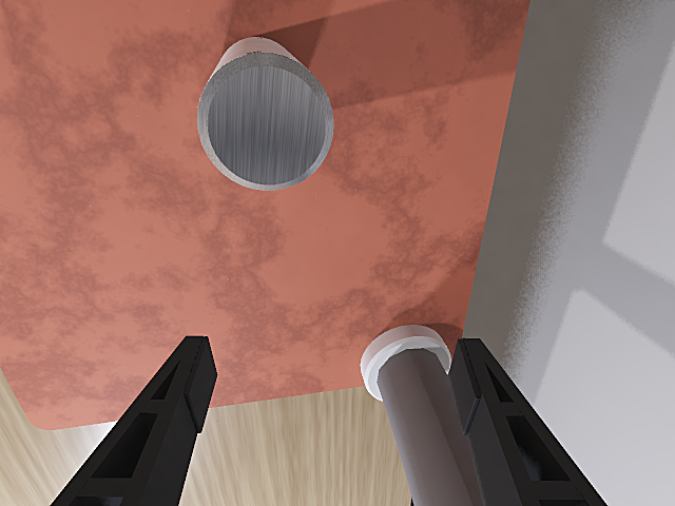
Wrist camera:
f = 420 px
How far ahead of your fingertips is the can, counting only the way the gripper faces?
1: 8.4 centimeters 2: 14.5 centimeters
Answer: 1
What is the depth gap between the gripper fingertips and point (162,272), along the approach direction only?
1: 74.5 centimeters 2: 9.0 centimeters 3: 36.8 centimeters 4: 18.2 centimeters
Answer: 4
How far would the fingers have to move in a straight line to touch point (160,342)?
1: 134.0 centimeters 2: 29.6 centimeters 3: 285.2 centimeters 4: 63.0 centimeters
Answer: 2
